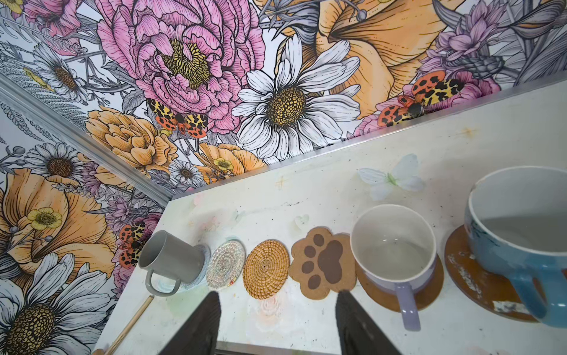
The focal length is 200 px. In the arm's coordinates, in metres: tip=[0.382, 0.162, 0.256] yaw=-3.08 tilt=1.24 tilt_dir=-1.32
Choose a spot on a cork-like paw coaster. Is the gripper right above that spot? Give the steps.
Cork-like paw coaster: pixel (322, 268)
Spot straight below the gripper: (370, 348)
Offset right in the picture: about -0.047 m
Offset up in the picture: about 0.105 m
Picture right, in the arm's axes = (cos(yaw), sin(yaw)) = (cos(-3.08), sin(-3.08)) = (-0.998, -0.062)
Picture up, in the arm's axes = (-sin(yaw), cos(yaw)) = (0.062, -0.998)
Move = offset right * picture right + offset up * picture up = -0.047 * (-0.998, -0.062) + 0.105 * (0.062, -0.998) = (0.053, -0.102) m
New position = tip + move = (0.382, 0.162) + (0.053, -0.102) = (0.435, 0.060) m
Distance to move = sqrt(0.053^2 + (-0.102)^2) = 0.115 m
Lined up (within 0.02 m)? 0.115 >= 0.02, so no
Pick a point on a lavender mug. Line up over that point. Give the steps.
Lavender mug: pixel (392, 237)
Spot straight below the gripper: (370, 348)
Offset right in the picture: about 0.072 m
Offset up in the picture: about 0.118 m
Picture right, in the arm's axes = (cos(yaw), sin(yaw)) = (cos(-3.08), sin(-3.08)) = (-0.998, -0.062)
Picture up, in the arm's axes = (-sin(yaw), cos(yaw)) = (0.062, -0.998)
Move = offset right * picture right + offset up * picture up = 0.072 * (-0.998, -0.062) + 0.118 * (0.062, -0.998) = (-0.065, -0.122) m
New position = tip + move = (0.382, 0.162) + (-0.065, -0.122) = (0.317, 0.040) m
Distance to move = sqrt((-0.065)^2 + (-0.122)^2) = 0.138 m
Lined up before the move (within 0.02 m)? 0.138 >= 0.02, so no
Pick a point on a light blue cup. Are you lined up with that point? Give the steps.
Light blue cup: pixel (512, 217)
Spot straight below the gripper: (370, 348)
Offset right in the picture: about 0.192 m
Offset up in the picture: about 0.098 m
Picture right, in the arm's axes = (cos(yaw), sin(yaw)) = (cos(-3.08), sin(-3.08)) = (-0.998, -0.062)
Picture up, in the arm's axes = (-sin(yaw), cos(yaw)) = (0.062, -0.998)
Move = offset right * picture right + offset up * picture up = 0.192 * (-0.998, -0.062) + 0.098 * (0.062, -0.998) = (-0.186, -0.110) m
New position = tip + move = (0.382, 0.162) + (-0.186, -0.110) = (0.196, 0.052) m
Distance to move = sqrt((-0.186)^2 + (-0.110)^2) = 0.216 m
Lined up (within 0.02 m)? 0.216 >= 0.02, so no
